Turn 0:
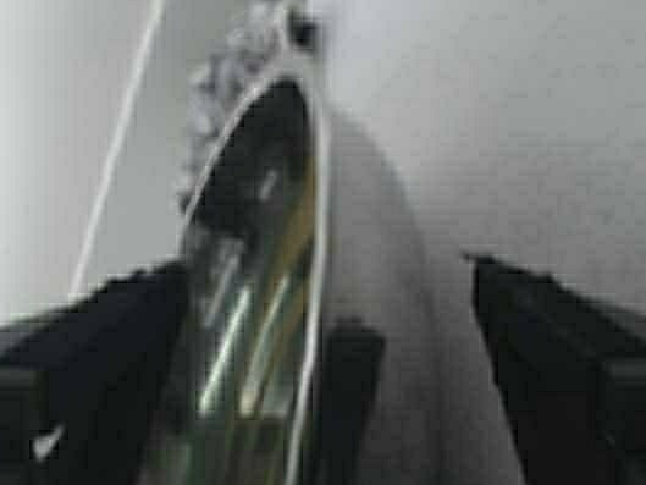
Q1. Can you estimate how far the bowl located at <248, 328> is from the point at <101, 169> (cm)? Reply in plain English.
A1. Roughly 45.3 cm.

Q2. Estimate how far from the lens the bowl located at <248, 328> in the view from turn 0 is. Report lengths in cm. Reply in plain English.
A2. Close to 32.6 cm.

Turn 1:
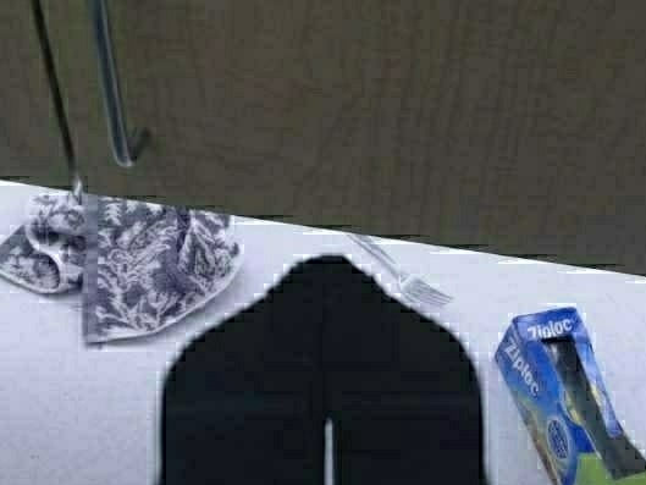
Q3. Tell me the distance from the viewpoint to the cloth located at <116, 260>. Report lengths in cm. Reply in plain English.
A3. Depth: 72.6 cm.

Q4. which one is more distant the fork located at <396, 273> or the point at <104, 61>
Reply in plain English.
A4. The fork located at <396, 273> is more distant.

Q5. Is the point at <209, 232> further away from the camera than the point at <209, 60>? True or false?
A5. True.

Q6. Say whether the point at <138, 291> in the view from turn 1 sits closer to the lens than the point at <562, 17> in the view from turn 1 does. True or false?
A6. False.

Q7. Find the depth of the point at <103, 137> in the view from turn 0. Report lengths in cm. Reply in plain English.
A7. That's 70.7 cm.

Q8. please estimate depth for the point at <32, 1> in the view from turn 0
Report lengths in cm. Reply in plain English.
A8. I'd say 60.4 cm.

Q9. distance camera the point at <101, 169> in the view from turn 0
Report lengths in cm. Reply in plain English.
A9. Somewhere near 73.2 cm.

